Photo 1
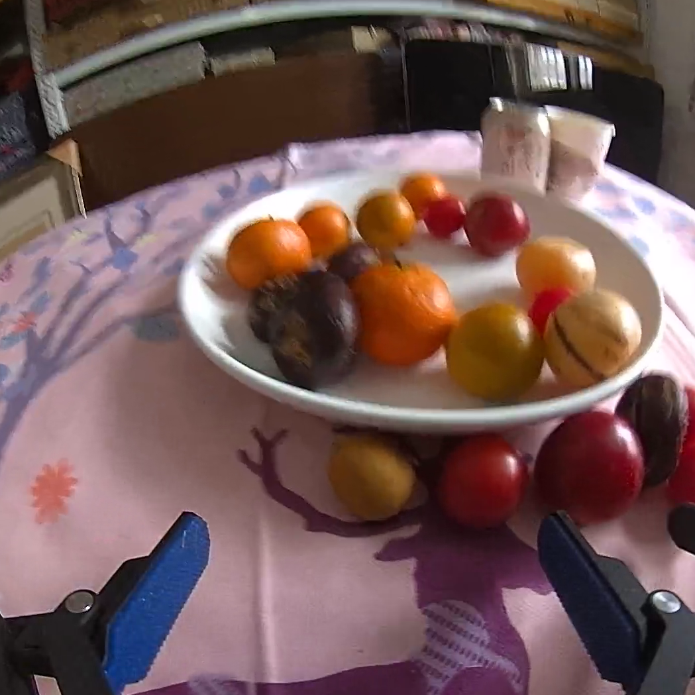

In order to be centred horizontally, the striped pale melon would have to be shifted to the left.
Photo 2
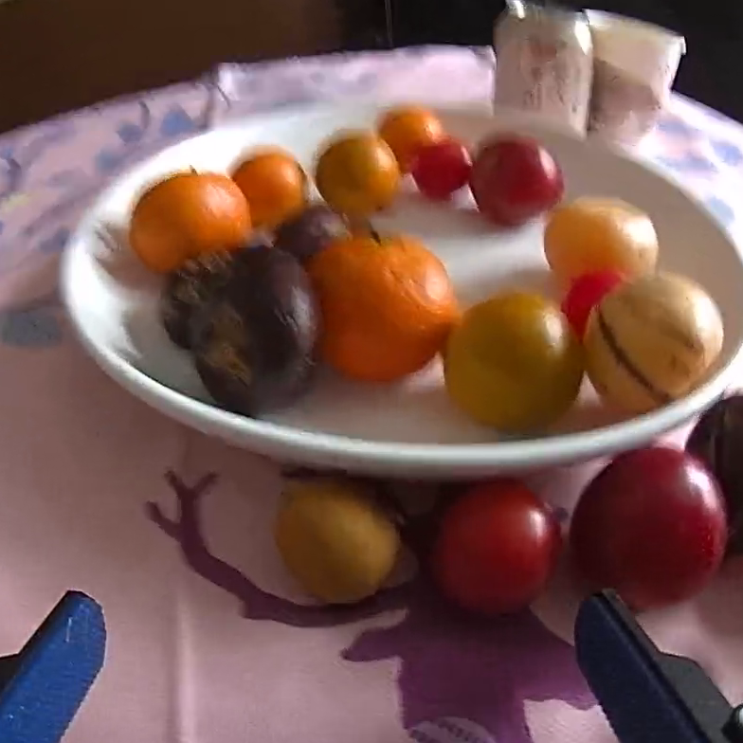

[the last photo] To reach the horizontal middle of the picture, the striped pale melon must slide left.
